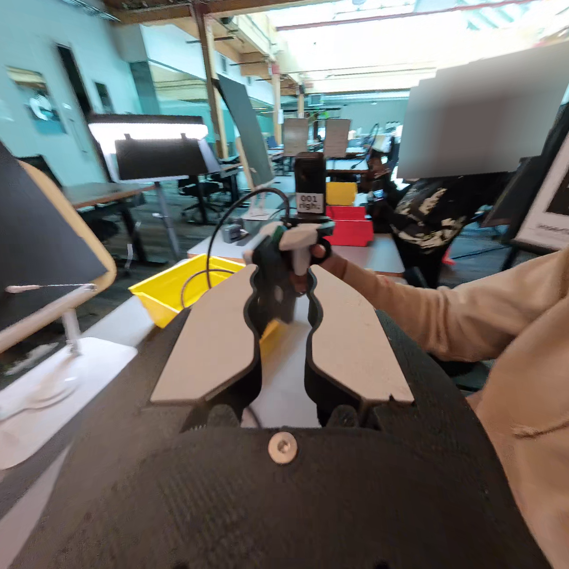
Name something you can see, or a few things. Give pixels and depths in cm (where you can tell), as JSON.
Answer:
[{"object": "grey table", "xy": [277, 394], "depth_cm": 40.9}, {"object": "yellow bin", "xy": [172, 289], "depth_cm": 60.1}, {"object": "cable", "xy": [208, 255]}]

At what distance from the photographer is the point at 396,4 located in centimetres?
400.0

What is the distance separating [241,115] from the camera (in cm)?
108.5

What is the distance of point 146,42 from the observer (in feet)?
14.807

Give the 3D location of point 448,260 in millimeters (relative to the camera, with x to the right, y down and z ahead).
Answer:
(1614, -241, 2349)

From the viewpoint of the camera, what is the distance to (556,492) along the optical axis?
248mm

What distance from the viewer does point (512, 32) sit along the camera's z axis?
4085 millimetres

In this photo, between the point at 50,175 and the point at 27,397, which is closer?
the point at 27,397

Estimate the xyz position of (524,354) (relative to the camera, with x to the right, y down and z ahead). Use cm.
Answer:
(31.5, 9.2, 31.3)

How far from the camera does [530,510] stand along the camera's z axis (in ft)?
0.844

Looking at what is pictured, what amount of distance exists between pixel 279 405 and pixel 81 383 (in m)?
0.362

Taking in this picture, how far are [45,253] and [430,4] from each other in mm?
5552

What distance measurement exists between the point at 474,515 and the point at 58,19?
6.528 meters

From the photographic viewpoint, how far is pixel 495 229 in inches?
110.19

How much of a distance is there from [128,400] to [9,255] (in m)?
0.454

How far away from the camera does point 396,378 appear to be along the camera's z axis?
68 mm

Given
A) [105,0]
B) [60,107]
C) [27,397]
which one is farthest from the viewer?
[105,0]

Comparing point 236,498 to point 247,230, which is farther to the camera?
point 247,230
